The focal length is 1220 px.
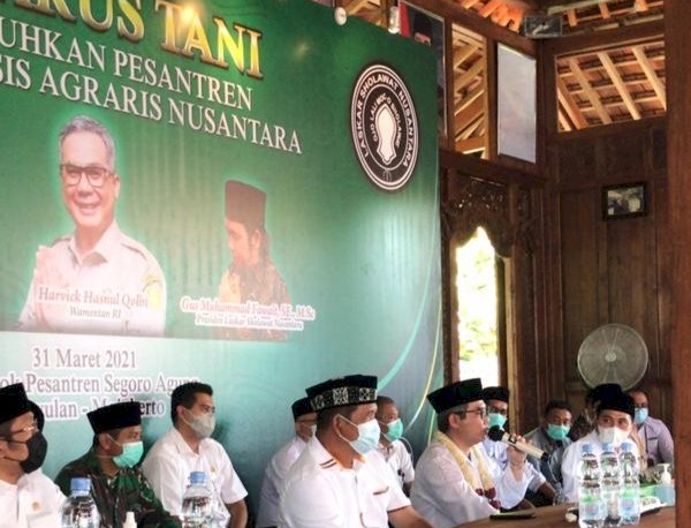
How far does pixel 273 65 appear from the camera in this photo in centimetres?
742

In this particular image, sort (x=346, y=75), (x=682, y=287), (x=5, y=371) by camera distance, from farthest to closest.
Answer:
1. (x=346, y=75)
2. (x=5, y=371)
3. (x=682, y=287)

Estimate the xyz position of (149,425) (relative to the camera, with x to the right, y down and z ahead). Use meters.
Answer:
(-1.02, 0.84, 6.28)

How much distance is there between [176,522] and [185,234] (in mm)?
2018

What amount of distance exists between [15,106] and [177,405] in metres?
1.72

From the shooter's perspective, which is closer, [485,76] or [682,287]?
[682,287]

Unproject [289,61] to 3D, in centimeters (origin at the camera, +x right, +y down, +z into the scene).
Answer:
(-35, -125, 755)

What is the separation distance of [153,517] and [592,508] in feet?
5.93

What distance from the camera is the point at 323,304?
7636mm

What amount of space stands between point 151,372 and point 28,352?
83 cm

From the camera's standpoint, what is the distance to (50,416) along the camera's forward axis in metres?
5.77

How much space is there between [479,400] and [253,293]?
2258mm

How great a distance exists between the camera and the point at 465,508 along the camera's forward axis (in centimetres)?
485

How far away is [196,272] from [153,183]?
562 millimetres

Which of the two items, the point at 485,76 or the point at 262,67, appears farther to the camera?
the point at 485,76

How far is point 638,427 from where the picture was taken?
9249mm

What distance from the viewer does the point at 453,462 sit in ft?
16.4

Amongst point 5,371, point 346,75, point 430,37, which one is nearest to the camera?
point 5,371

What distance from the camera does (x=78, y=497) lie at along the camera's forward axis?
2934mm

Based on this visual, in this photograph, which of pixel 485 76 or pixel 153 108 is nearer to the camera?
pixel 153 108

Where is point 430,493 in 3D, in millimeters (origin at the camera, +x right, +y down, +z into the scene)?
(346, 940, 4985)

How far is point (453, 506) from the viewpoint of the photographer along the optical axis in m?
4.89

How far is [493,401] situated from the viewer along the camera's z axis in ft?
24.8
